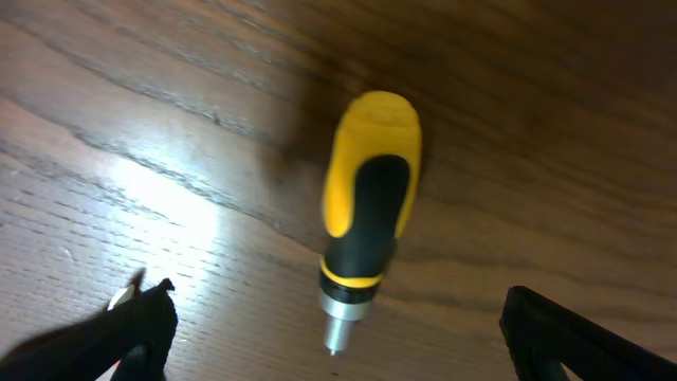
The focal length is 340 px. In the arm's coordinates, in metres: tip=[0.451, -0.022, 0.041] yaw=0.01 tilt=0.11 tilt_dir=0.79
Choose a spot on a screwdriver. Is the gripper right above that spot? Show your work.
Screwdriver: at (372, 175)
Going straight down, the gripper lands at: (329, 261)
Offset right in the picture ≈ 0.012 m
Offset up in the picture ≈ 0.034 m
Picture right, in the arm's axes = (cos(yaw), sin(yaw)) = (cos(0.01), sin(0.01)) = (1.000, 0.010)
Picture up, in the arm's axes = (-sin(yaw), cos(yaw)) = (-0.010, 1.000)
Move = offset right × picture right + offset up × picture up = 0.012 × (1.000, 0.010) + 0.034 × (-0.010, 1.000) = (0.012, 0.034) m
Goal = tip + move = (0.451, -0.022) + (0.012, 0.034) = (0.463, 0.012) m
Distance to move = √(0.012² + 0.034²) = 0.036 m
Lined up (within 0.02 m)? 0.036 ≥ 0.02, so no
